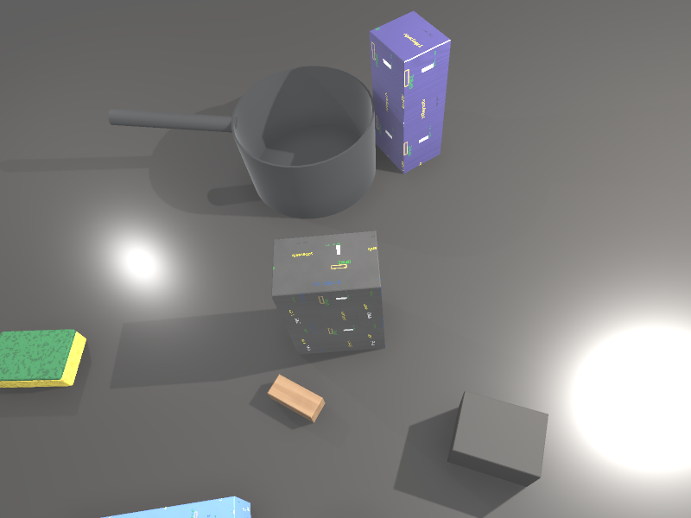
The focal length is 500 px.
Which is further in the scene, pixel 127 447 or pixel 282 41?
pixel 282 41

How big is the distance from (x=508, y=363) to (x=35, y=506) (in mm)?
565

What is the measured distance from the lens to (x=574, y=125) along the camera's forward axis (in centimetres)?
78.8

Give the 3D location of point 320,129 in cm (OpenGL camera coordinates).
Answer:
(-4.1, 21.4, -83.0)

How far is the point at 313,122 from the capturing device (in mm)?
831

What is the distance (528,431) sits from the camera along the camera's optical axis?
496 mm

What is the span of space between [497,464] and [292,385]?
238mm

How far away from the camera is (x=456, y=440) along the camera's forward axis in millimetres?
498

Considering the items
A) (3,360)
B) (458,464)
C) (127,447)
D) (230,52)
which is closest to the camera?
(458,464)

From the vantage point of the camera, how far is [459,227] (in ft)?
2.321

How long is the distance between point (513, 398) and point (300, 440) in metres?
0.250

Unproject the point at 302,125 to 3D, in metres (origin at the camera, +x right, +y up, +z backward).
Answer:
(-0.071, 0.222, -0.834)

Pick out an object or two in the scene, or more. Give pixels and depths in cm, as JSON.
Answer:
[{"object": "block", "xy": [296, 398], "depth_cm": 57.7}, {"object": "pot", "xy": [294, 135], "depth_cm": 82.8}, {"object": "box", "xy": [408, 89], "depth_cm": 63.7}]

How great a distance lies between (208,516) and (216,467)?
0.279ft

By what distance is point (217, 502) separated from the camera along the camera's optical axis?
1.608ft

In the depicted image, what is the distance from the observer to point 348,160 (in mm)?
662

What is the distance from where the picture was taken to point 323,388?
0.604m

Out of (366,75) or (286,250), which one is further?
(366,75)
